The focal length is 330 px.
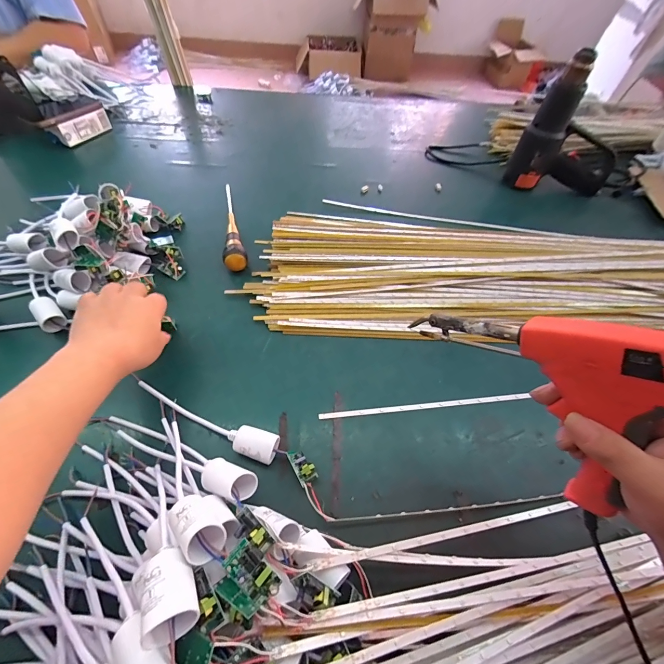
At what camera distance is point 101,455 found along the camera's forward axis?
355mm

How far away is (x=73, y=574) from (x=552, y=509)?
0.450m

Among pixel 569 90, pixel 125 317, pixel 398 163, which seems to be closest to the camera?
pixel 125 317

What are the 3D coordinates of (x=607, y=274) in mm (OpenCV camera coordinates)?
(410, -85, 491)

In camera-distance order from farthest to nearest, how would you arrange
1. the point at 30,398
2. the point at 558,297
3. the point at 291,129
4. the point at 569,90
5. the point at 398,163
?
the point at 291,129 > the point at 398,163 > the point at 569,90 > the point at 558,297 > the point at 30,398

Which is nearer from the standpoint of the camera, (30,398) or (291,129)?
(30,398)

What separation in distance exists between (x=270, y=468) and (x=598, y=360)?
305 millimetres

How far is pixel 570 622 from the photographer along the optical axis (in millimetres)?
262

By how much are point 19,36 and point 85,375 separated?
115.3cm

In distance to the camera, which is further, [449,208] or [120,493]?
[449,208]

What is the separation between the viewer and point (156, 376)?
410mm

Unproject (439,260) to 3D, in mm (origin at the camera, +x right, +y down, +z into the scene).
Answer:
(164, -110, 505)

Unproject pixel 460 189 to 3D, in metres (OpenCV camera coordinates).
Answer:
(0.266, -0.294, 0.683)

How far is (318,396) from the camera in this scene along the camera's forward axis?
1.326 ft

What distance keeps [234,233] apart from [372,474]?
0.420 metres

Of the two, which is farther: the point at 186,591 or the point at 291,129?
the point at 291,129

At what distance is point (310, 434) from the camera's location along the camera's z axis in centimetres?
38.0

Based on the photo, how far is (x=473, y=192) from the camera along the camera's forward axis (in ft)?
2.249

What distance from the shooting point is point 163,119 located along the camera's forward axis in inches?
31.86

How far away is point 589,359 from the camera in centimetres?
21.0

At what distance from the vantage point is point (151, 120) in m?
0.804

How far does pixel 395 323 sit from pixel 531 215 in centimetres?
48.5

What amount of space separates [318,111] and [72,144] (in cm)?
60.3
